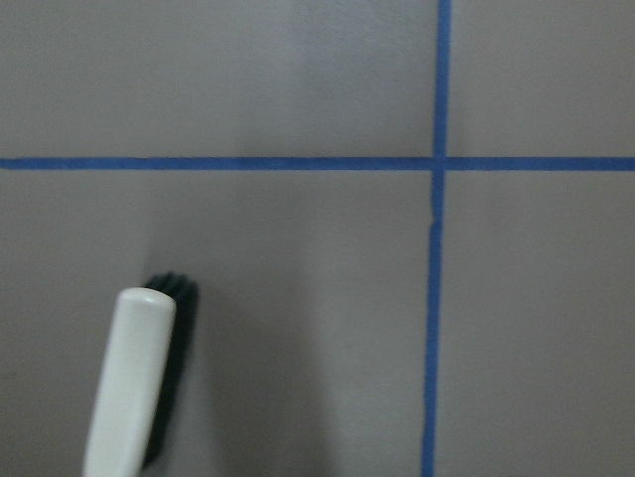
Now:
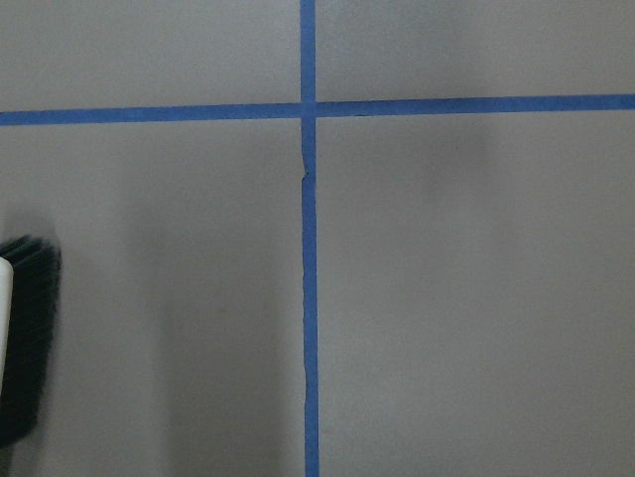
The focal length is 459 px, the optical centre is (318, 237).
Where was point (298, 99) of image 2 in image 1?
[429, 154]
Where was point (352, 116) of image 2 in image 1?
[479, 171]
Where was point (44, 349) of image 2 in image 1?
[178, 378]
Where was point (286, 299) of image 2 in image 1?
[411, 337]
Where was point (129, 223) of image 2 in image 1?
[266, 262]
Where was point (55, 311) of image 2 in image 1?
[191, 342]
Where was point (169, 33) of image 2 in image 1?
[311, 91]
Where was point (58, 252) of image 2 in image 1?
[197, 286]
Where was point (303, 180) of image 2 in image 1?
[430, 227]
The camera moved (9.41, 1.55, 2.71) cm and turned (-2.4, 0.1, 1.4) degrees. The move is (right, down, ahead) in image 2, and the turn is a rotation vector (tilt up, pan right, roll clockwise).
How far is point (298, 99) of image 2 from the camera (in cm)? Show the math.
Match in image 1: (429, 154)
Lens distortion: small
Without the rotation = (429, 154) rotated by (2.4, -0.1, -1.4) degrees = (427, 131)
Shift in x = 427 - 298 = 129 px
Pixels from centre = 427 - 318 = 109 px
Depth = (focal length * move right - pixels from centre * move ahead) / shift = (459 * 9.41 - 109 * 2.71) / 129 = (4319.19 - 295.39) / 129 = 4023.8 / 129 = 31.2 cm
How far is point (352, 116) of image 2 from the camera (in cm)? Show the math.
Match in image 1: (479, 171)
Lens distortion: small
Without the rotation = (479, 171) rotated by (2.4, -0.1, -1.4) degrees = (477, 147)
Shift in x = 477 - 352 = 125 px
Pixels from centre = 477 - 318 = 159 px
Depth = (focal length * move right - pixels from centre * move ahead) / shift = (459 * 9.41 - 159 * 2.71) / 125 = (4319.19 - 430.89) / 125 = 3888.3 / 125 = 31.1 cm
